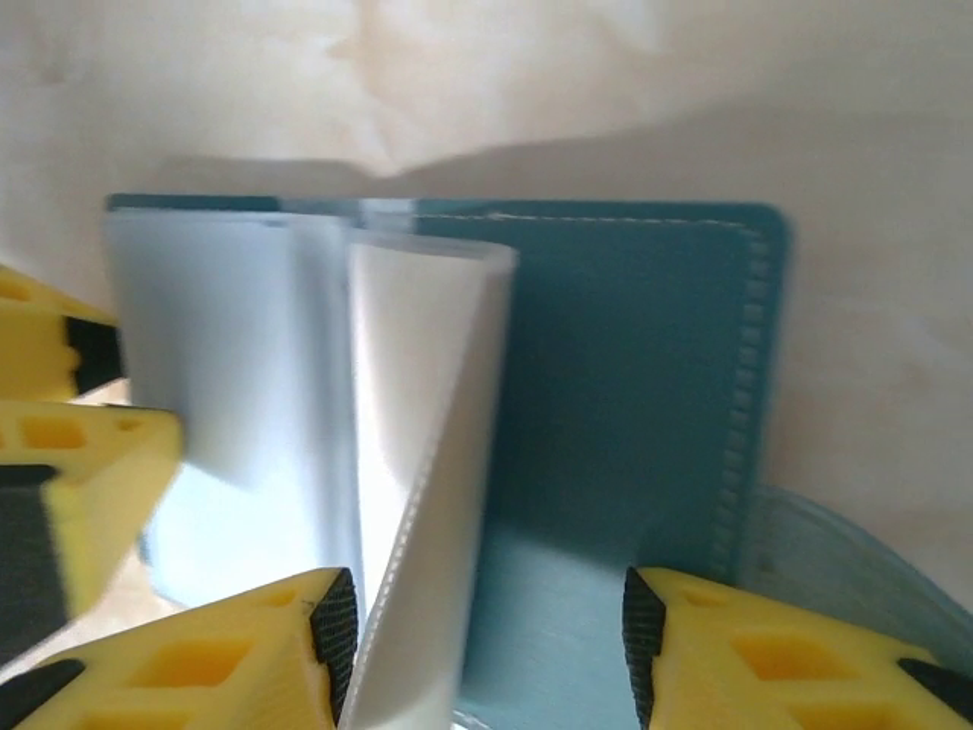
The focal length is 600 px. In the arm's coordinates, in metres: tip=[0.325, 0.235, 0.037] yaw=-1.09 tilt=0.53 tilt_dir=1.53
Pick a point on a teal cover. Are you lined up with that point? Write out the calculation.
Teal cover: at (624, 380)
Where the gripper would land: (532, 550)
Error right in the picture: about 0.016 m
Error up in the picture: about 0.033 m
Picture right, in the arm's axes = (cos(yaw), sin(yaw)) = (cos(-1.09), sin(-1.09)) = (0.462, -0.887)
Picture up, in the arm's axes = (-sin(yaw), cos(yaw)) = (0.887, 0.462)
Move = error right * picture right + error up * picture up = 0.016 * (0.462, -0.887) + 0.033 * (0.887, 0.462) = (0.037, 0.001) m
New position = tip + move = (0.325, 0.235) + (0.037, 0.001) = (0.362, 0.236) m
Length of the move = sqrt(0.037^2 + 0.001^2) = 0.037 m
Lined up (within 0.02 m)? 0.037 >= 0.02, so no
